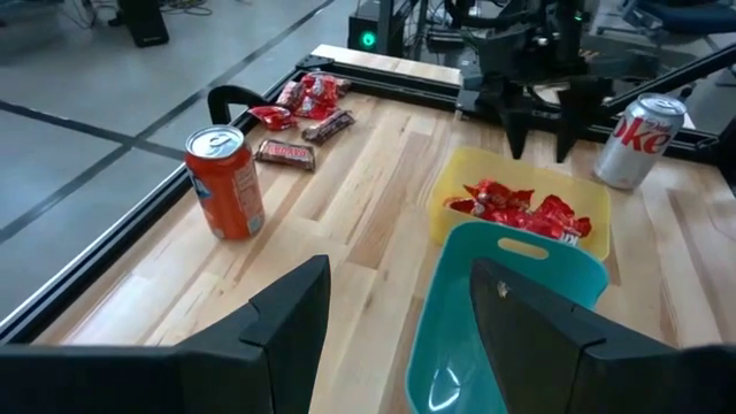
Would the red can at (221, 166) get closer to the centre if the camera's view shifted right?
No
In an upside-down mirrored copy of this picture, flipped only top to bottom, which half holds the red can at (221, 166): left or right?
Left
